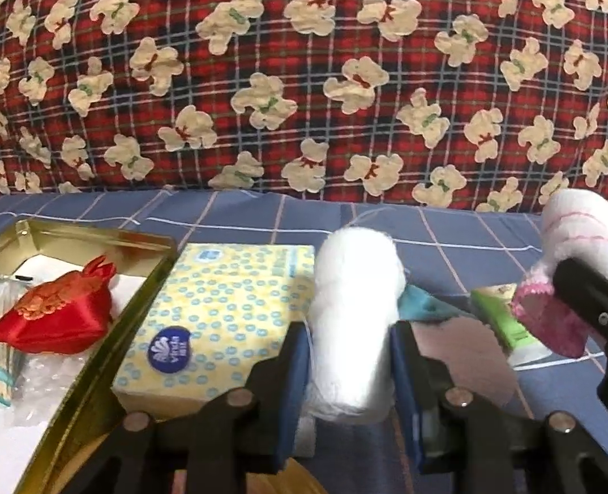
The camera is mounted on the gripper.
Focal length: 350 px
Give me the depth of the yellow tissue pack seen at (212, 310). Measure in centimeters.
It's roughly 17.0 cm from the lens.

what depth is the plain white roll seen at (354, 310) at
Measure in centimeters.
It's about 11.8 cm away.

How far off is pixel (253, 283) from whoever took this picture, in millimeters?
Depth: 190 mm.

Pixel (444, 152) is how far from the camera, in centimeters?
About 42.3 cm from the camera.

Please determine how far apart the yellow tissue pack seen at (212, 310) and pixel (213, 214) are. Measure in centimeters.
roughly 24.1 cm

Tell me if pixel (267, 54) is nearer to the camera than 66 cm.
yes

